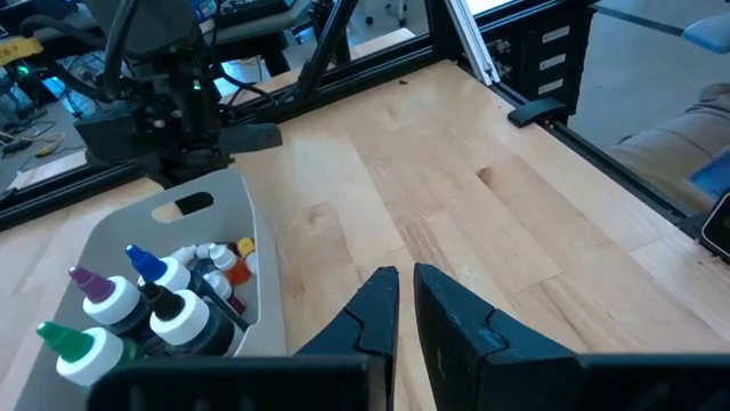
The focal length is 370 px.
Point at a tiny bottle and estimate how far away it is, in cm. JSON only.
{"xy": [188, 321], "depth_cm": 19.9}
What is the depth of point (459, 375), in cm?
7.0
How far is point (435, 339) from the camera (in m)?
0.085
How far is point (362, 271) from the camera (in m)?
0.312
